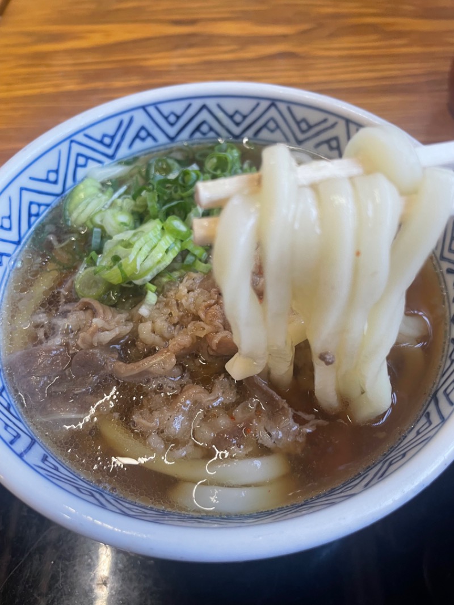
The sliced beef at (59,379) is roughly 40 millimeters across.
The image puts the sliced beef at (59,379) at a depth of 257 millimeters.
The longest visible dimension of the shredded meat piece at (224,419) is 72 millimeters.
